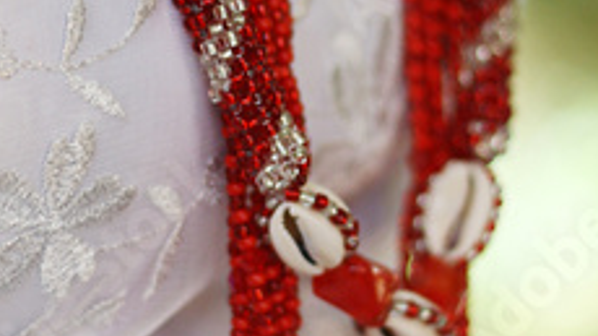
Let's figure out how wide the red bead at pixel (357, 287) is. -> 1.2 cm
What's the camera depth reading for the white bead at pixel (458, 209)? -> 41.5 cm
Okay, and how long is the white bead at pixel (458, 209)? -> 2.2 cm
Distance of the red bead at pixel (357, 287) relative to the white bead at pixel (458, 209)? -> 4.4 cm
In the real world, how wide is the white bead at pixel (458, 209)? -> 1.5 cm
